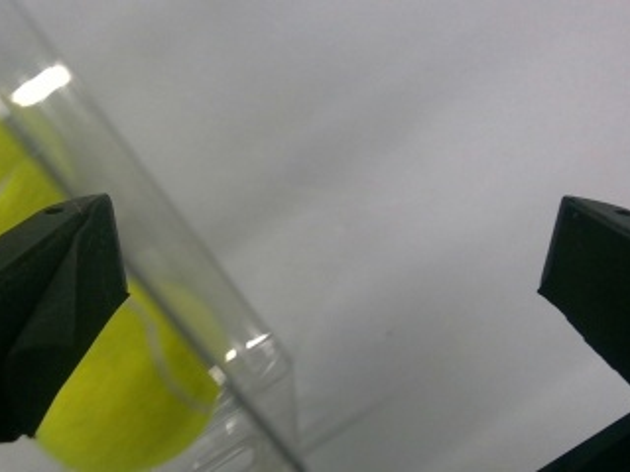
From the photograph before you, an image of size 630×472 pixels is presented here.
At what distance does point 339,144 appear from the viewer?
18.1cm

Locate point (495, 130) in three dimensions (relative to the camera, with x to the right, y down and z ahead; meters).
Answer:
(0.079, -0.046, 0.186)

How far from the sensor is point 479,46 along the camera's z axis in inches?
7.02

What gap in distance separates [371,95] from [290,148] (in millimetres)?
40

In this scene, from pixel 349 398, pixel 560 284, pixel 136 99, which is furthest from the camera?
pixel 349 398

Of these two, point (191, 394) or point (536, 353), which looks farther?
point (536, 353)

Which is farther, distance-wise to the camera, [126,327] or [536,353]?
[536,353]

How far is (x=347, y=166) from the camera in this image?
0.183m

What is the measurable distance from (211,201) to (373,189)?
70mm

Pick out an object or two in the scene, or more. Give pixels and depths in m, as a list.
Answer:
- tennis ball (128, 386): 0.137 m

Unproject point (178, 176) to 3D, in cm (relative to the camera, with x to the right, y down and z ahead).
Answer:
(-5.7, -2.5, 17.8)

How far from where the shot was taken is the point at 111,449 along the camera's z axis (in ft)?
0.453

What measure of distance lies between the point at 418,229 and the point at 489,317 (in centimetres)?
5.7

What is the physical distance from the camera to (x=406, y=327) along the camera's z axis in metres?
0.200

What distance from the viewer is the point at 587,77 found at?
185 mm

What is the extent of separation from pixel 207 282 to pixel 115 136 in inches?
2.81

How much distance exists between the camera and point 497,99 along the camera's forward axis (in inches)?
7.22

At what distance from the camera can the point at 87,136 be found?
171 mm
